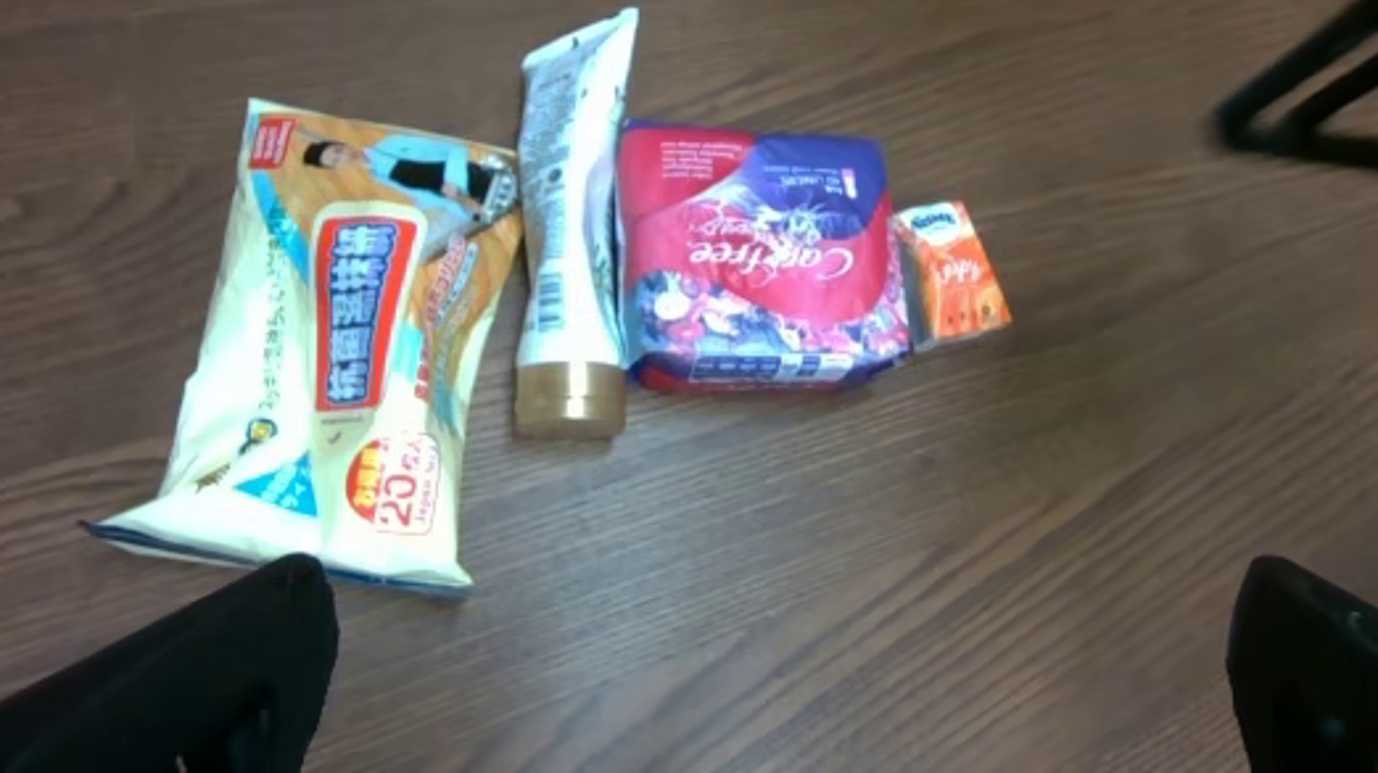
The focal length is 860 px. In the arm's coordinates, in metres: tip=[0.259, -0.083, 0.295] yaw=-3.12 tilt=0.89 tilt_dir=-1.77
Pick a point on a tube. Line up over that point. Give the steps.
Tube: at (568, 394)
Spot straight below the gripper: (573, 644)
Error right in the picture ~ -0.014 m
Error up in the picture ~ 0.096 m
Picture right, in the arm's axes = (cos(yaw), sin(yaw)) = (cos(-3.12), sin(-3.12)) = (-1.000, -0.022)
Picture up, in the arm's axes = (-sin(yaw), cos(yaw)) = (0.022, -1.000)
Move = error right * picture right + error up * picture up = -0.014 * (-1.000, -0.022) + 0.096 * (0.022, -1.000) = (0.016, -0.096) m
Goal = tip + move = (0.259, -0.083) + (0.016, -0.096) = (0.275, -0.179) m
Length of the move = sqrt(0.016**2 + (-0.096)**2) = 0.097 m
Lined up before the move (within 0.02 m)? 0.097 >= 0.02, so no
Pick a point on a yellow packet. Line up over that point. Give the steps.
Yellow packet: at (376, 207)
Spot straight below the gripper: (573, 644)
Error right in the picture ~ -0.103 m
Error up in the picture ~ 0.173 m
Picture right, in the arm's axes = (cos(yaw), sin(yaw)) = (cos(-3.12), sin(-3.12)) = (-1.000, -0.022)
Picture up, in the arm's axes = (-sin(yaw), cos(yaw)) = (0.022, -1.000)
Move = error right * picture right + error up * picture up = -0.103 * (-1.000, -0.022) + 0.173 * (0.022, -1.000) = (0.107, -0.171) m
Goal = tip + move = (0.259, -0.083) + (0.107, -0.171) = (0.366, -0.254) m
Length of the move = sqrt(0.107**2 + (-0.171)**2) = 0.202 m
Lined up before the move (within 0.02 m)? 0.202 >= 0.02, so no
